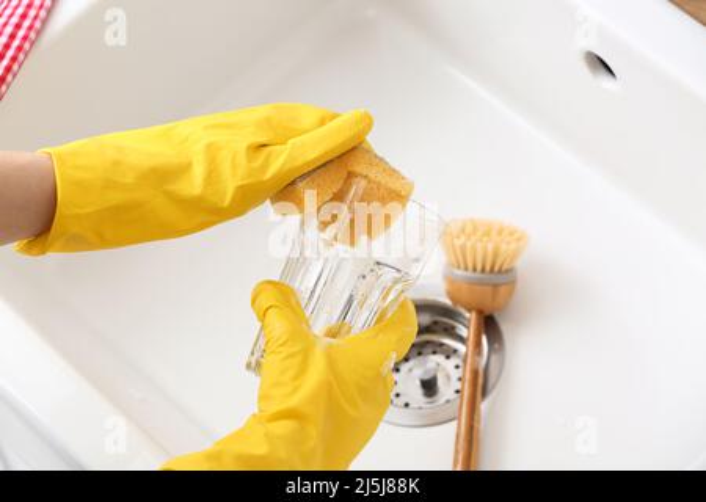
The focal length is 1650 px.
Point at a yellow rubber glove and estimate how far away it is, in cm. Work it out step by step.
Position in the image: (187, 173)
Endpoints: (18, 245), (369, 120)
Span in the image = sqrt((369 - 18)^2 + (245 - 120)^2) = 373 px
Physical span ≈ 24.0 cm
Depth = focal length * physical span / span in the image = 1650 * 24.0 / 373 = 106.2 cm
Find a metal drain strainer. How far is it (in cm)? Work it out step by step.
Position in the image: (440, 366)
Endpoints: (405, 424), (466, 314)
Span in the image = sqrt((466 - 405)^2 + (424 - 314)^2) = 126 px
Physical span ≈ 9.6 cm
Depth = focal length * physical span / span in the image = 1650 * 9.6 / 126 = 125.7 cm
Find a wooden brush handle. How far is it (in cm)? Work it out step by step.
Position in the image: (471, 399)
Endpoints: (465, 469), (477, 311)
Span in the image = sqrt((477 - 465)^2 + (469 - 311)^2) = 158 px
Physical span ≈ 11.5 cm
Depth = focal length * physical span / span in the image = 1650 * 11.5 / 158 = 120.1 cm
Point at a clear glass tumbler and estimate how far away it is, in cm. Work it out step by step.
Position in the image: (355, 270)
Endpoints: (247, 361), (438, 217)
Span in the image = sqrt((438 - 247)^2 + (361 - 217)^2) = 239 px
Physical span ≈ 16.5 cm
Depth = focal length * physical span / span in the image = 1650 * 16.5 / 239 = 113.9 cm
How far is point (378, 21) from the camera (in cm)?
136.9
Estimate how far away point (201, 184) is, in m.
1.059
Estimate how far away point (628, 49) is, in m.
1.159
